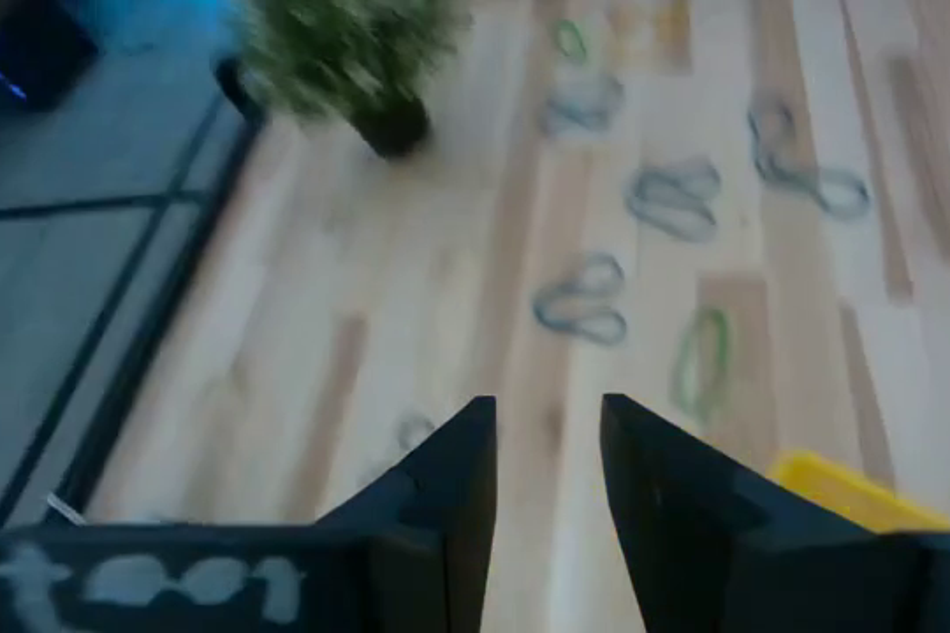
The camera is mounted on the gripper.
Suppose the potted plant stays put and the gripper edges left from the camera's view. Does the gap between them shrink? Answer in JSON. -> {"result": "yes"}
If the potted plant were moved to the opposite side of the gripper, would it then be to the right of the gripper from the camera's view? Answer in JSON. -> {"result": "yes"}
